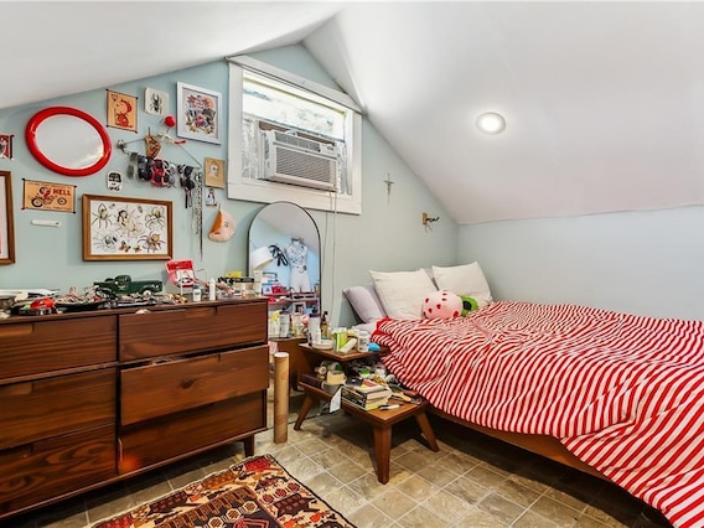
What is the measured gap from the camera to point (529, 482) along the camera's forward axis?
5.63ft

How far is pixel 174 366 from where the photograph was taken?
154 centimetres

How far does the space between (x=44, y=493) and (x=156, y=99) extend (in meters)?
1.85

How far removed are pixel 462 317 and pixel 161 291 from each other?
6.59 feet

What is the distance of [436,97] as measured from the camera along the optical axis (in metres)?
2.71

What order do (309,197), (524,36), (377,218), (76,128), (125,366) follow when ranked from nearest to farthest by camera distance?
1. (125,366)
2. (76,128)
3. (524,36)
4. (309,197)
5. (377,218)

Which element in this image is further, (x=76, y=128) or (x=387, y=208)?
(x=387, y=208)

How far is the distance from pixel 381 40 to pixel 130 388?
8.10 feet

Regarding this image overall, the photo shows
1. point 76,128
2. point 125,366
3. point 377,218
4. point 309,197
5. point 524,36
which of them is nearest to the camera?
point 125,366

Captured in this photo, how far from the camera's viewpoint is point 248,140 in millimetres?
2419

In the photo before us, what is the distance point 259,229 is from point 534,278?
8.23 feet

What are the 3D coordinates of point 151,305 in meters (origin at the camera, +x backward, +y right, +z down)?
(-1.51, -0.84, 0.17)

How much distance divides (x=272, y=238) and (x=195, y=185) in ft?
1.88

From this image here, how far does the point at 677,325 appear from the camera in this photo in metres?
2.24

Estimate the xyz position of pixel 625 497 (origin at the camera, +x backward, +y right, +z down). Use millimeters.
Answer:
(-1614, 1177, 1007)

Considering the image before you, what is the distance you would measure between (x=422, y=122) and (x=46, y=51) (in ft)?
7.85

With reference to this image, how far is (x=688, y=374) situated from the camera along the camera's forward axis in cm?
139

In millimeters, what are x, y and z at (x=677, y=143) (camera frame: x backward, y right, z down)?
(-2342, 2028, -755)

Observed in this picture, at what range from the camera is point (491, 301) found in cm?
338

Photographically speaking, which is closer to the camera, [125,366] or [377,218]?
[125,366]

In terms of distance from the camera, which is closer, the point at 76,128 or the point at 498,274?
the point at 76,128

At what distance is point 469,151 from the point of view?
3.05 m

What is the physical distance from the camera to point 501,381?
174cm
